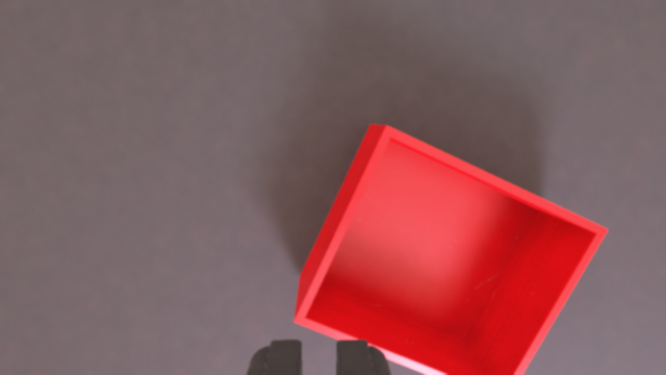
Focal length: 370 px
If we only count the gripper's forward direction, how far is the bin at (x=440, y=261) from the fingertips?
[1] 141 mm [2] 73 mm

[1]

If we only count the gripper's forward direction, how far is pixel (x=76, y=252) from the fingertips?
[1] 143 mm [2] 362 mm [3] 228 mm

[1]

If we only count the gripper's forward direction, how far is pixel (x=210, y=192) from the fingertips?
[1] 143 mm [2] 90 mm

[1]

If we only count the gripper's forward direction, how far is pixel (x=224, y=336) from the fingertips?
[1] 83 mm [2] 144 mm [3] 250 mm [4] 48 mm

[2]

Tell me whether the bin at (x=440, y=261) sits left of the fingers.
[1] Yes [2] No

[2]

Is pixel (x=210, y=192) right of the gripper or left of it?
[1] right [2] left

[2]

